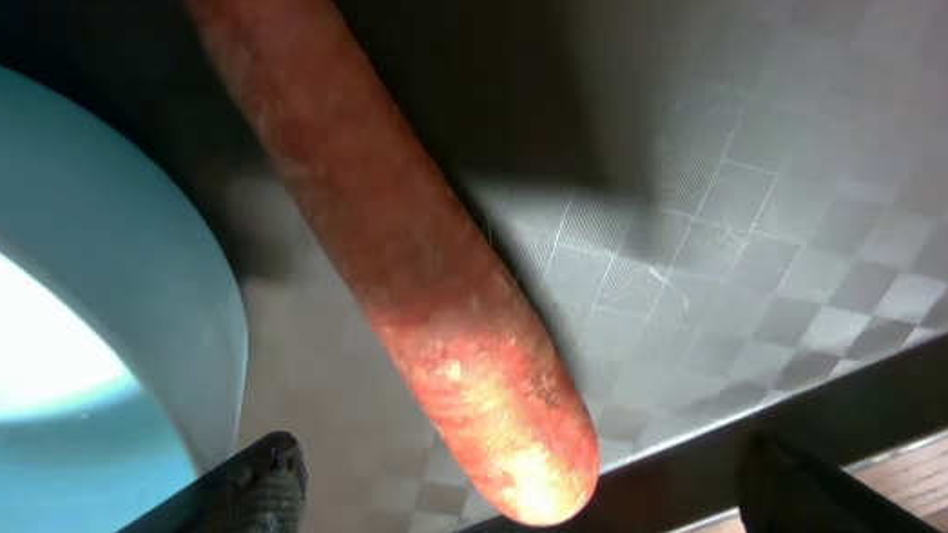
Question: Moving 0.02 m along the pointing direction, do the gripper's fingertips overshoot the light-blue cup at (x=95, y=363)?
Answer: No

Question: If the light-blue cup at (x=95, y=363) stays put, which way does the carrot at (x=454, y=321) go to reach it, right or left?
Answer: Left

Question: do the fingertips undershoot the carrot at (x=454, y=321) when the gripper goes 0.021 m forward?
Answer: No

